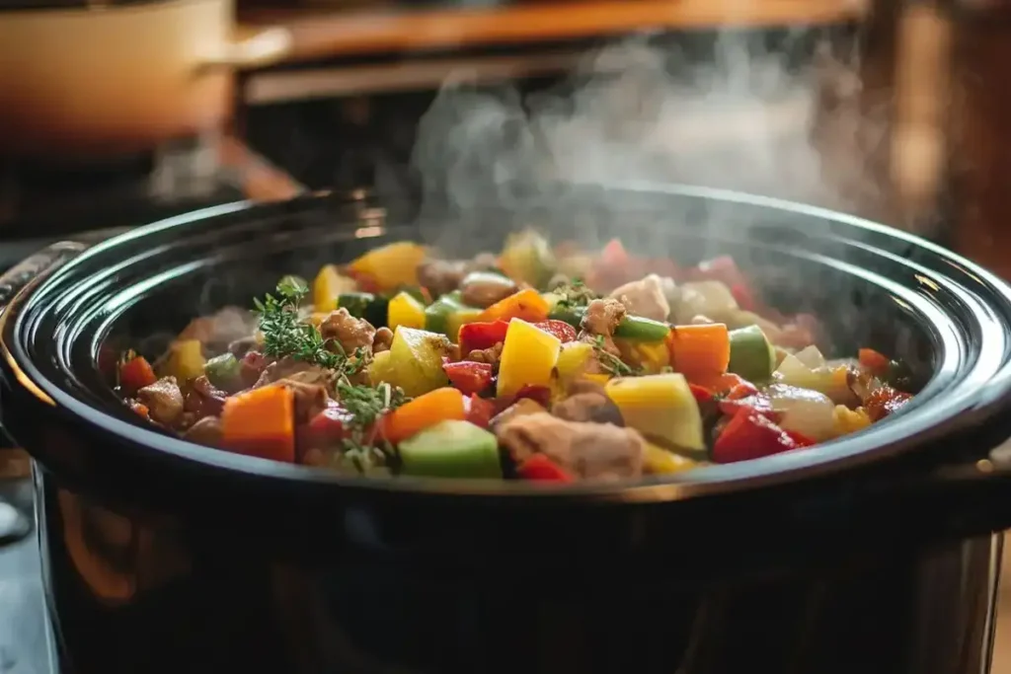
Please compare the spot at pixel [835, 456] and the red bell pepper piece at [751, 438] and say which is nearer to the camera. Return JSON. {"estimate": "spot at pixel [835, 456]"}
Find the distance between the yellow pepper piece at [660, 409] and the chunk of meat at [576, 446]. (in metres) Return JSON. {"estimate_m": 0.047}
Say the depth of the diced carrot at [424, 413]. (in metres) Return JSON. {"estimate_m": 0.504}
How far back from the lens is the spot at pixel [957, 516]? (in metres) Return JSON. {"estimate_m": 0.437}
